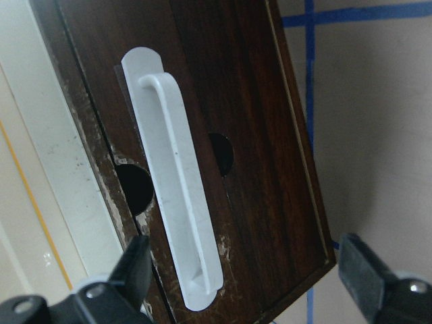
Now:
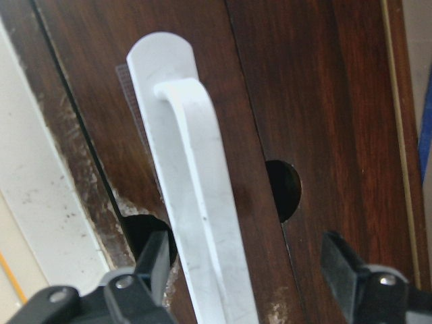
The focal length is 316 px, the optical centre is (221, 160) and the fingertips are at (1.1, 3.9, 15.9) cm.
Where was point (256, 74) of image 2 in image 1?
[199, 77]
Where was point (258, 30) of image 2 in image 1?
[200, 51]
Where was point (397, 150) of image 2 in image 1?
[293, 131]
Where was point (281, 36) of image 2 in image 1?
[213, 55]
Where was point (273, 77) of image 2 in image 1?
[210, 79]
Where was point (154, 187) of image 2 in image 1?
[137, 145]
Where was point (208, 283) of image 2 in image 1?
[177, 214]
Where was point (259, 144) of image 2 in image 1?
[204, 121]
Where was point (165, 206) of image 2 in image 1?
[145, 158]
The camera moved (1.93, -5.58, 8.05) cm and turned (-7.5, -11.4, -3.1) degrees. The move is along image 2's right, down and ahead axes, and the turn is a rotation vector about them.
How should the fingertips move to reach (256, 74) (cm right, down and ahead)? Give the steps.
Match in image 1: (199, 77)
Lens distortion: small
Without the rotation = (199, 77) rotated by (7.5, 11.4, 3.1) degrees = (269, 31)
Disparity in y = 31 − 74 = -43 px
Pixels from centre = 31 − 160 = -129 px
Depth = (focal length × move down − pixels from centre × move ahead) / disparity = (316 × (-5.58) − (-129) × 8.05) / (-43) = (-1763.28 − (-1038.45)) / (-43) = -724.83 / (-43) = 16.9 cm
Right of the camera = (x − centre x) × depth / focal length = (256 − 221) × 16.9 / 316 = 1.9 cm
Down from the camera = (y − centre y) × depth / focal length = (74 − 160) × 16.9 / 316 = -4.6 cm
Offset = (right, down, depth) − fingertips = (1.9, -4.6, 16.9) − (1.1, 3.9, 15.9) = (0.8, -8.5, 1.0) cm
Is that point where the fingertips would close? no
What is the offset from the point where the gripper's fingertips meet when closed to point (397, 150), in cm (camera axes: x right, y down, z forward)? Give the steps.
Match in image 1: (293, 131)
Lens distortion: small
Without the rotation = (293, 131) rotated by (7.5, 11.4, 3.1) degrees = (369, 91)
Disparity in y = 91 − 150 = -59 px
Pixels from centre = 91 − 160 = -69 px
Depth = (focal length × move down − pixels from centre × move ahead) / disparity = (316 × (-5.58) − (-69) × 8.05) / (-59) = (-1763.28 − (-555.45)) / (-59) = -1207.83 / (-59) = 20.5 cm
Right of the camera = (x − centre x) × depth / focal length = (397 − 221) × 20.5 / 316 = 11.4 cm
Down from the camera = (y − centre y) × depth / focal length = (150 − 160) × 20.5 / 316 = -0.6 cm
Offset = (right, down, depth) − fingertips = (11.4, -0.6, 20.5) − (1.1, 3.9, 15.9) = (10.3, -4.5, 4.6) cm
Is that point where the fingertips would close? no
